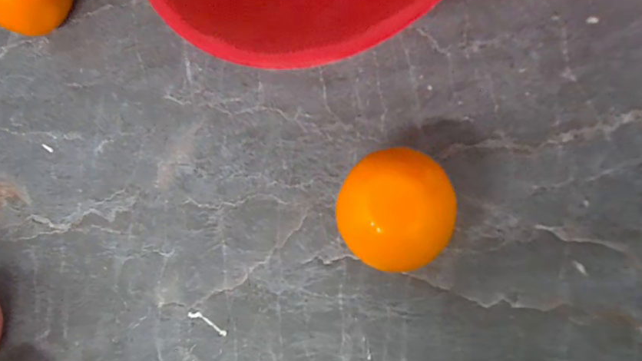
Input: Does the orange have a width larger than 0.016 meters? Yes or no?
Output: yes
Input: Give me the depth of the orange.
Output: 0.132 meters
